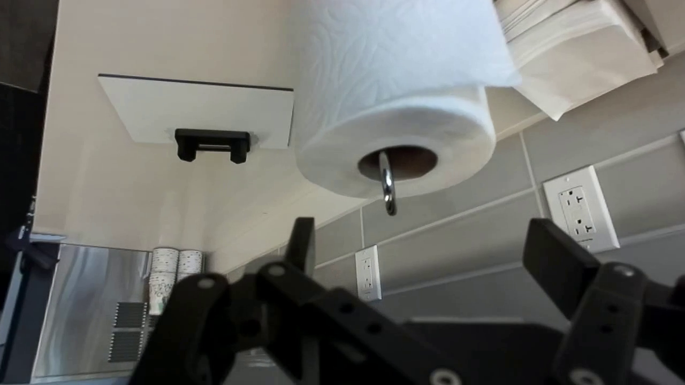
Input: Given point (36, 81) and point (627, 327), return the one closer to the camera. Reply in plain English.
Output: Of point (36, 81) and point (627, 327), the camera is closer to point (627, 327).
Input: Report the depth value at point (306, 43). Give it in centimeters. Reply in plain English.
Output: The range from the camera to point (306, 43) is 20.5cm.
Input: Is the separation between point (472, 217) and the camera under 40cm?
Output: No
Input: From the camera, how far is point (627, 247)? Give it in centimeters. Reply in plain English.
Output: The photo places point (627, 247) at a depth of 47.5cm.
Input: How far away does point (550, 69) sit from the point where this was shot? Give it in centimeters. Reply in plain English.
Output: The distance from the camera to point (550, 69) is 45.3cm.
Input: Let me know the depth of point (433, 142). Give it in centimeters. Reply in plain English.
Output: Along the camera's viewing axis, point (433, 142) is 19.1cm out.
